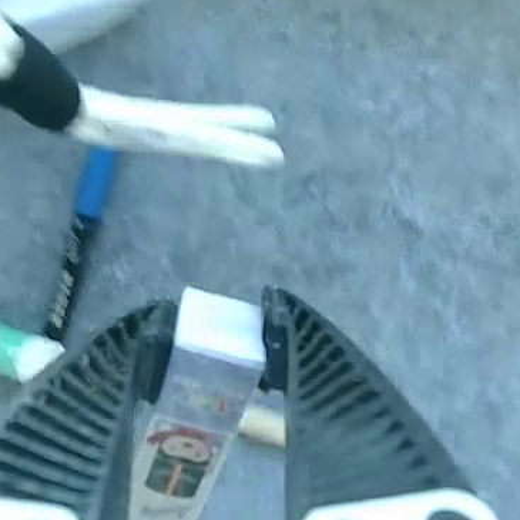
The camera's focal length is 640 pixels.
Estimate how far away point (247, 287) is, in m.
0.286
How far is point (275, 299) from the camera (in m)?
0.119
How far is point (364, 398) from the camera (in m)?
0.097
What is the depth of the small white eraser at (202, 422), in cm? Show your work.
Physical size: about 1.7 cm
Edge pixels: (151, 404), (235, 434)
Size in the image = sqrt((235 - 151)^2 + (434 - 404)^2) = 89 px
Depth = focal length * physical size / size in the image = 640 * 1.7 / 89 = 12.2 cm
